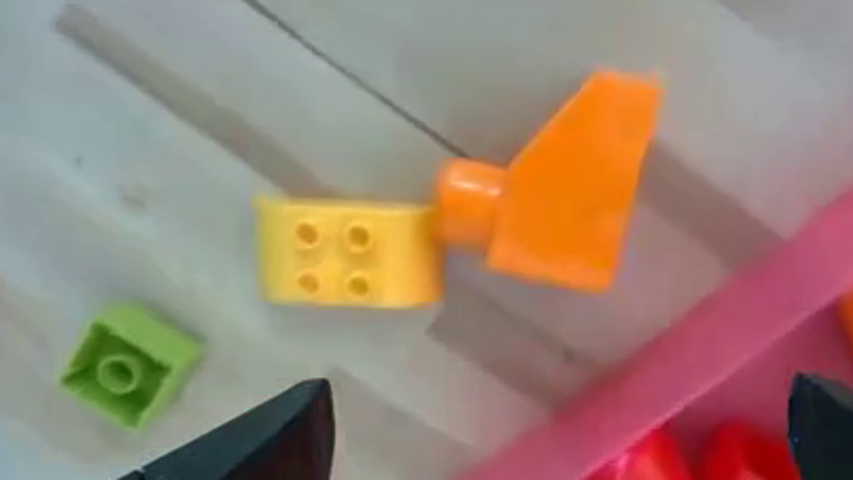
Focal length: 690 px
1. Splitting the photo down the middle, which half would be safe to throw away if the small green brick at column 132, row 364 is needed, right or left?
Right
2. Which way would a fan aimed from the orange brick at column 559, row 187 at the small green brick at column 132, row 364 push the air, left or right as seen by the camera?
Left
3. If the left half of the photo were blacked out, could you still see the orange brick at column 559, row 187?
Yes
4. In image coordinates where y increases downward, which object has the smaller y value: the yellow brick at column 346, row 255 or the small green brick at column 132, row 364?
The yellow brick
